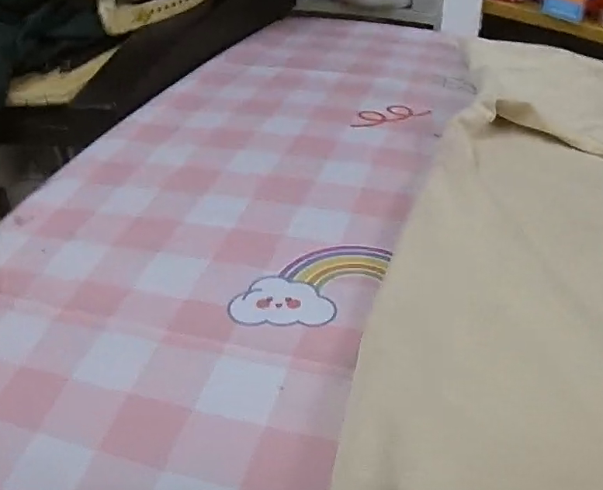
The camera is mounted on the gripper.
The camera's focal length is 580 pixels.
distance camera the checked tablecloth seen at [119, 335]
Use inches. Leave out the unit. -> 8.4
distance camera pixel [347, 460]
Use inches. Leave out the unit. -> 6.6
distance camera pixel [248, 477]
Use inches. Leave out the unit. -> 6.4
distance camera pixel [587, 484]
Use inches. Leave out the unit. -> 6.0
